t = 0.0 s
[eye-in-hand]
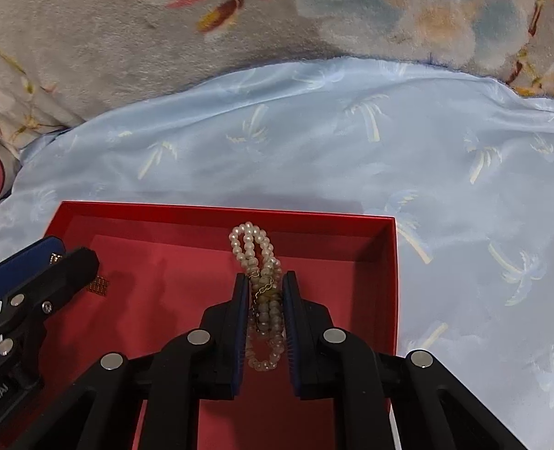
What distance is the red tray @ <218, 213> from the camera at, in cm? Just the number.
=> 15.9
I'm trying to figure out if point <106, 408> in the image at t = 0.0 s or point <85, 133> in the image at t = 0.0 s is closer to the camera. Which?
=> point <106, 408> in the image at t = 0.0 s
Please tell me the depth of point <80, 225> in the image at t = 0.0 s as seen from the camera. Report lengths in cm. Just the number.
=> 19.9
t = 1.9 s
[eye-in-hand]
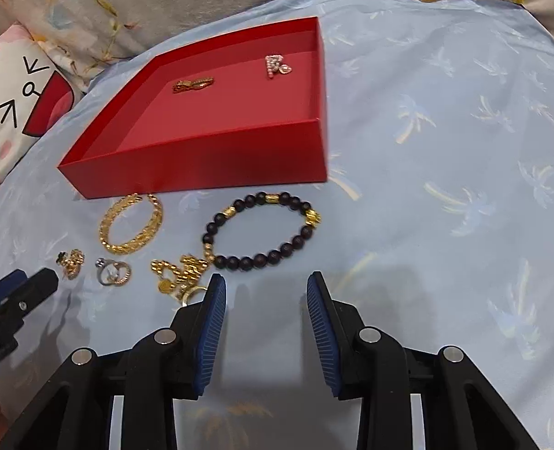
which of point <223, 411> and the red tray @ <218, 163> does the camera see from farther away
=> red tray @ <218, 163>
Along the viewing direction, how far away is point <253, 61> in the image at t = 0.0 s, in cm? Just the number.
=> 24.5
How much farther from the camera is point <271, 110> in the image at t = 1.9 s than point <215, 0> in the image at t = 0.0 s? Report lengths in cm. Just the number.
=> 7.2
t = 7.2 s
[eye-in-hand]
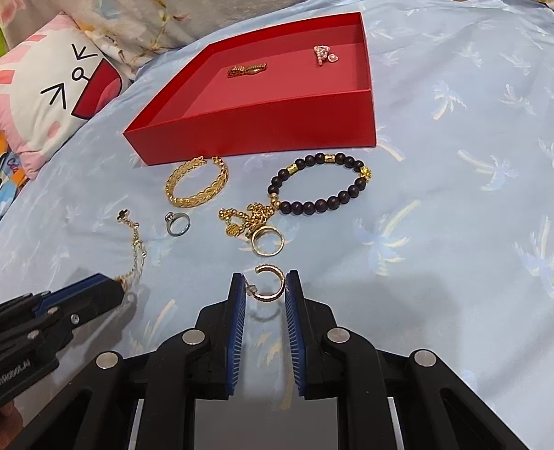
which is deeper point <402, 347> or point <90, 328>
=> point <90, 328>
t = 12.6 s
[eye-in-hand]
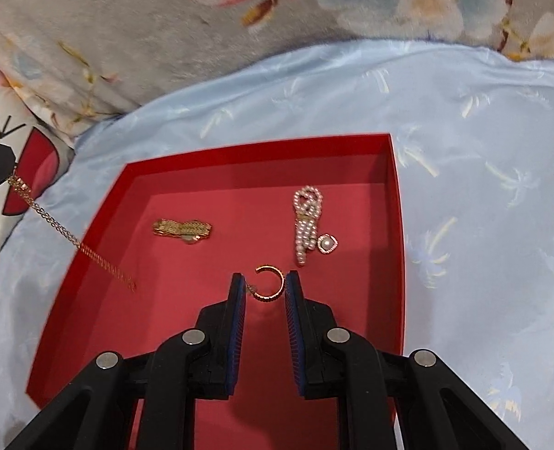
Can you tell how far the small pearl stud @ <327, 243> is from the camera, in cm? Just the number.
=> 19.0
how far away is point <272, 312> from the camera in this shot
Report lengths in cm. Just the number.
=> 17.9
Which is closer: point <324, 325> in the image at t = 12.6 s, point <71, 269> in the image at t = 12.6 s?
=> point <324, 325> in the image at t = 12.6 s
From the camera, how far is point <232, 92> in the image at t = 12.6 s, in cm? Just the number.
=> 31.2
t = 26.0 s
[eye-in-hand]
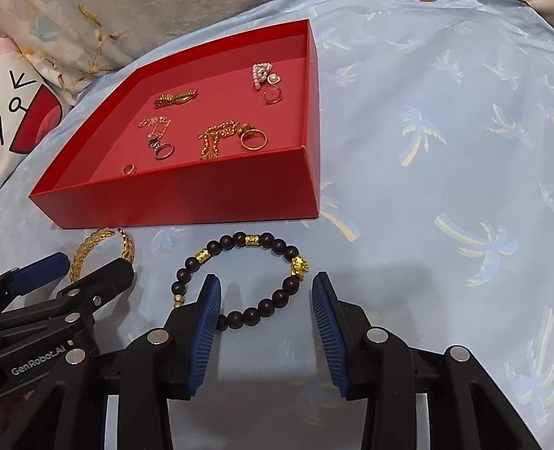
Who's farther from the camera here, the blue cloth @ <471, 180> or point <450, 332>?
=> blue cloth @ <471, 180>
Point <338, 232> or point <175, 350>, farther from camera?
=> point <338, 232>
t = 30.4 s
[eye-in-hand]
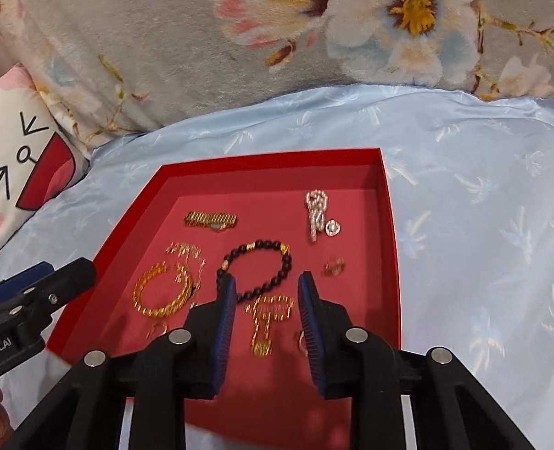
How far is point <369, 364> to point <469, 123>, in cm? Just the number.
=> 34.4
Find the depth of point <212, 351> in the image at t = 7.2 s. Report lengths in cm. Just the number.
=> 7.6
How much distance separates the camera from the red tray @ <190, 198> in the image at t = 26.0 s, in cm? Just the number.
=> 15.3
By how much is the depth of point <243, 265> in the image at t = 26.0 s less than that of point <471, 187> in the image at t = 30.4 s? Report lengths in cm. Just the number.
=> 8.8
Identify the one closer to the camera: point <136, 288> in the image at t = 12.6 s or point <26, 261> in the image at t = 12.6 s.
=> point <136, 288> in the image at t = 12.6 s
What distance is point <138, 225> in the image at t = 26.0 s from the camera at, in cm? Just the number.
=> 18.5
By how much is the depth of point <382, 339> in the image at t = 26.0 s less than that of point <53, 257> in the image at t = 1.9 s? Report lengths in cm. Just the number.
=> 13.1
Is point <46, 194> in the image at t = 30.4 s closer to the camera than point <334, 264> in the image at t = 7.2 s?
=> No.
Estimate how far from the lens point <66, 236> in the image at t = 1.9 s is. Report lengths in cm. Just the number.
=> 21.8
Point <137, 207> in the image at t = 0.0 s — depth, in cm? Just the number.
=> 17.1
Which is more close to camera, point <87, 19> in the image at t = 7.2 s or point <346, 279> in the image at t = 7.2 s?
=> point <346, 279> in the image at t = 7.2 s
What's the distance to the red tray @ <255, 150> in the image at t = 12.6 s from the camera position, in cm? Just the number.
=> 20.9
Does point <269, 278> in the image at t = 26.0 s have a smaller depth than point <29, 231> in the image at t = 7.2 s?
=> Yes.
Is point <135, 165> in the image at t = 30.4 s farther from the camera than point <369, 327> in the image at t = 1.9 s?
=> Yes.
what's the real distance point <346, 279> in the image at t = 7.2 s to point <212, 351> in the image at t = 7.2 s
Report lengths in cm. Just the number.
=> 9.4
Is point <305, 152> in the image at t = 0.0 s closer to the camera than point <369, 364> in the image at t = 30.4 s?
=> No.
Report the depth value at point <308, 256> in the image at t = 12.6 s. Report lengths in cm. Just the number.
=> 19.5
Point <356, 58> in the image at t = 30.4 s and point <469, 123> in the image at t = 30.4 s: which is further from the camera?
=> point <356, 58> in the image at t = 30.4 s
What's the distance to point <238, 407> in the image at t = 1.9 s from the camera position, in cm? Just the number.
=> 11.5
